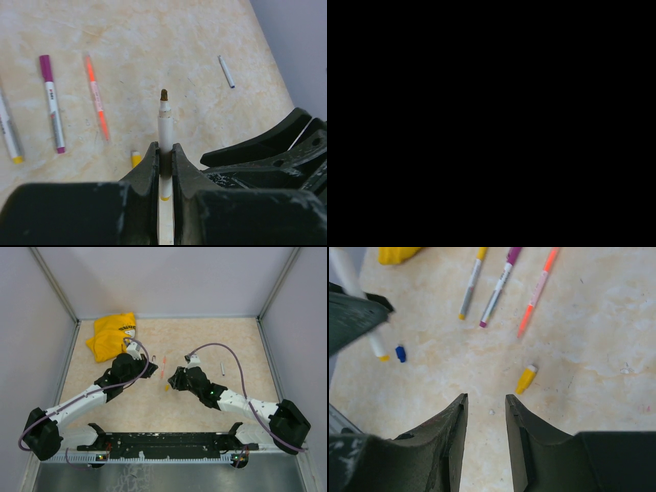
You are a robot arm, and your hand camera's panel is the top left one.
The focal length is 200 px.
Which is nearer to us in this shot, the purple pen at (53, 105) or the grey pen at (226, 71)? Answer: the purple pen
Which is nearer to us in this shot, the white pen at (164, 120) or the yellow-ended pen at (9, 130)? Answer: the white pen
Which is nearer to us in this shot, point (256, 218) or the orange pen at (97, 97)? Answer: point (256, 218)
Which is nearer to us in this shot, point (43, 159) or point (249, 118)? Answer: point (43, 159)
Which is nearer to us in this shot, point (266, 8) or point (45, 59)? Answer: point (45, 59)
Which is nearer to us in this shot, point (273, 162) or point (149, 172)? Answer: point (149, 172)
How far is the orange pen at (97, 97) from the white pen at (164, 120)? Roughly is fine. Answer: 22 centimeters
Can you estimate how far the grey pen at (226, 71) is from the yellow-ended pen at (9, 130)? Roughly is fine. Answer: 43 centimeters
